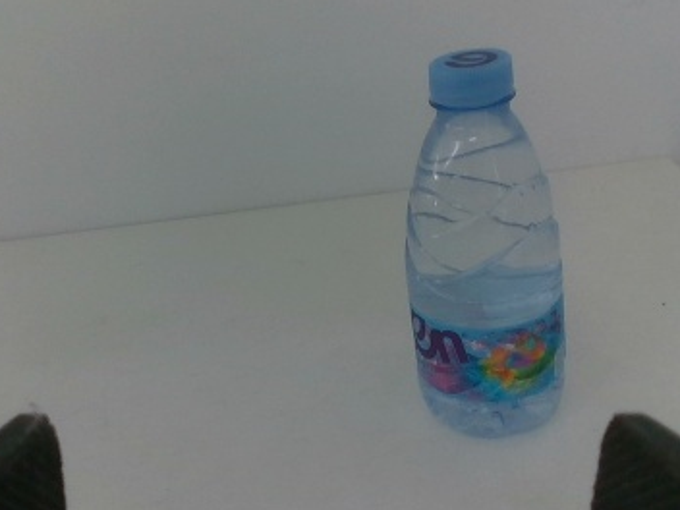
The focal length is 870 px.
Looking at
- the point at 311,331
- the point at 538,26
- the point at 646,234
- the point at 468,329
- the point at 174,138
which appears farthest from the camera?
the point at 174,138

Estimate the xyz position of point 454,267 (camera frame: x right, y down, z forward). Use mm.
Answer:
(44, 5, 343)

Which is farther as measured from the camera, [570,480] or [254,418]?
[254,418]

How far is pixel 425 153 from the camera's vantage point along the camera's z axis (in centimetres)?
33.9

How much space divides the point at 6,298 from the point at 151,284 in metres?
0.093

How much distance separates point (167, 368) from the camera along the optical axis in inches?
18.17

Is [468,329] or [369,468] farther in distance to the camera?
[369,468]

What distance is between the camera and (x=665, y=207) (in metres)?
0.561

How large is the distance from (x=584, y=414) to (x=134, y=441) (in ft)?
0.675

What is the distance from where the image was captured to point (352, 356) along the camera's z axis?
455mm

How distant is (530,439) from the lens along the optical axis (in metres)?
0.382

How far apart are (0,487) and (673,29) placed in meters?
0.567

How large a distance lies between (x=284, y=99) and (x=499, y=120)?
0.296 meters

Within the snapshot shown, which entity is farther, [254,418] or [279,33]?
[279,33]

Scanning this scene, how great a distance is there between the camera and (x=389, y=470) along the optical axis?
1.234ft

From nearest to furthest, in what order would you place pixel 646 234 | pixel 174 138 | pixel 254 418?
1. pixel 254 418
2. pixel 646 234
3. pixel 174 138

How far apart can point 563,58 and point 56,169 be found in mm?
361

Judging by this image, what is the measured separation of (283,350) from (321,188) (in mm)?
195

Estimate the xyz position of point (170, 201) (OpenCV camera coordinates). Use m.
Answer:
(-0.125, -0.039, 0.638)

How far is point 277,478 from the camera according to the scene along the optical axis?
14.96 inches

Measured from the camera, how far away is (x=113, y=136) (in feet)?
2.009

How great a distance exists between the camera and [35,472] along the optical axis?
0.104 m

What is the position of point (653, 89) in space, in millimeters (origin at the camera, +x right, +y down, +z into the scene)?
(207, -109, 595)
